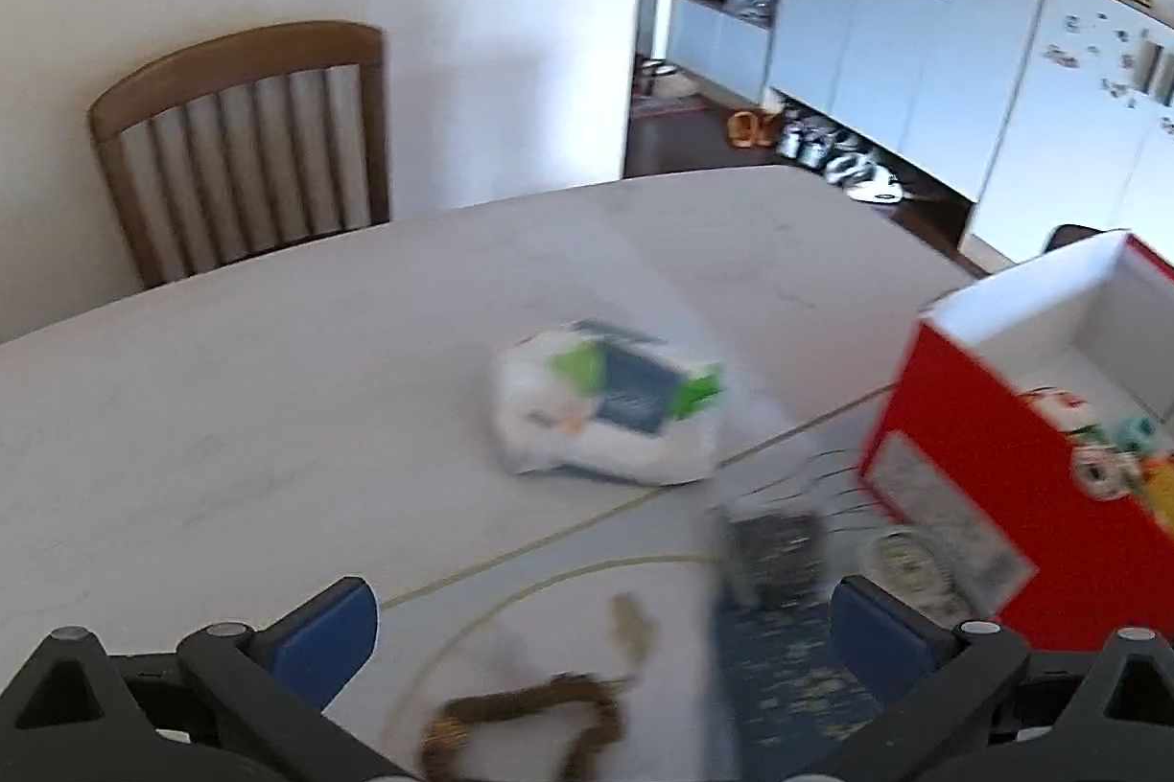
[request] Looking at the picture, what's the actual width of the white plastic packet at pixel column 598, row 399 in meters? Number only.
[reply] 0.072
[request] Give an estimate of the overall length of the white plastic packet at pixel column 598, row 399. I need it in meters. Number only.
[reply] 0.109
[request] Guess how far the white plastic packet at pixel column 598, row 399 is from the lens. I need it in meters. Number only.
[reply] 0.342
